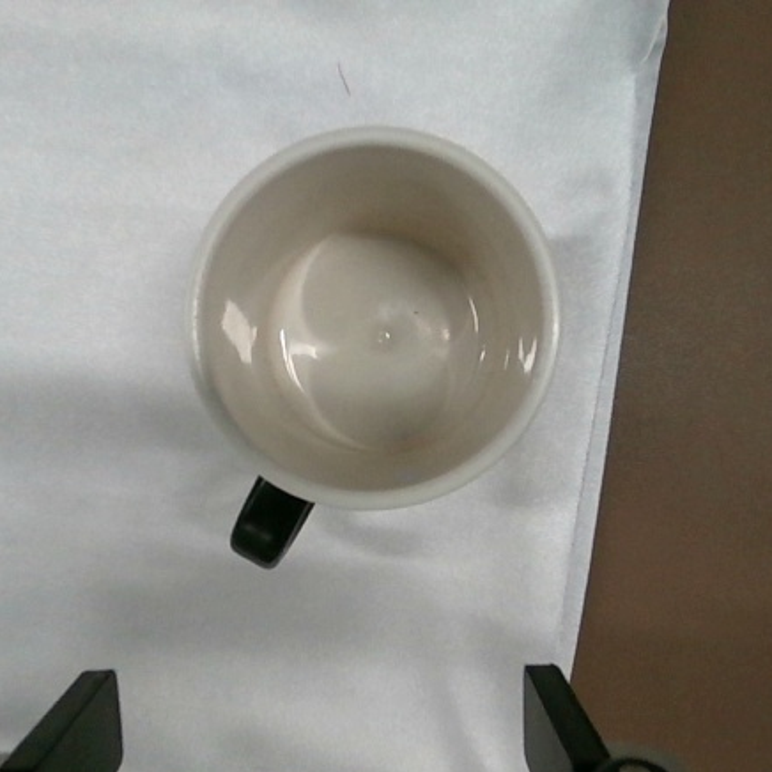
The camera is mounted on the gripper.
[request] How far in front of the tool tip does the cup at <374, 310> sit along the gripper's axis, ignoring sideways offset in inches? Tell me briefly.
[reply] 3.8 in.
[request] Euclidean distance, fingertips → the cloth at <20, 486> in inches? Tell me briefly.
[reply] approx 6.4 in
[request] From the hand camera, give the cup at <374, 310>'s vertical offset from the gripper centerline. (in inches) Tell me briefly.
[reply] Estimate: 3.6 in up.
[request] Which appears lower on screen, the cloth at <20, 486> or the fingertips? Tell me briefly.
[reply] In the picture, the fingertips appear lower than the cloth at <20, 486>.
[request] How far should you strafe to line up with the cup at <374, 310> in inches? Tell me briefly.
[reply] Just about 0.5 in to the right.
